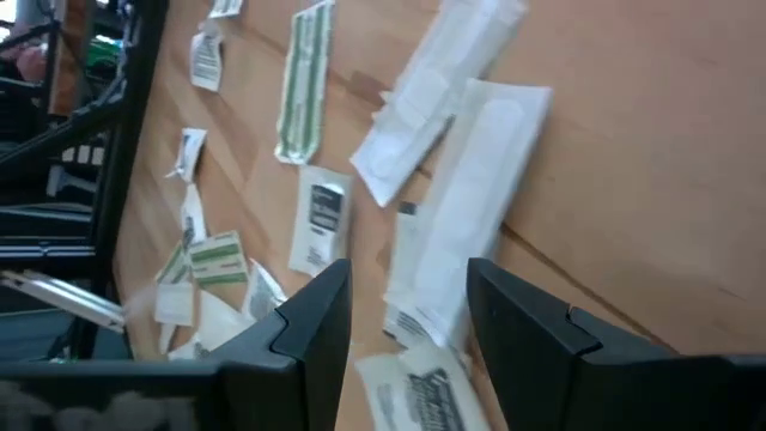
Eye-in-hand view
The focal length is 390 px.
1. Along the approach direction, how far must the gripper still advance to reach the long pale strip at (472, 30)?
Approx. 2.3 inches.
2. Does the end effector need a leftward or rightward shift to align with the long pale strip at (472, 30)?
My answer: right.
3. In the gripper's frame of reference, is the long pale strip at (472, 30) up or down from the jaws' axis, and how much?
It's 2.7 inches up.
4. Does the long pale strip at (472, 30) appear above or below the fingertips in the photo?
The long pale strip at (472, 30) appears above the fingertips in the photo.
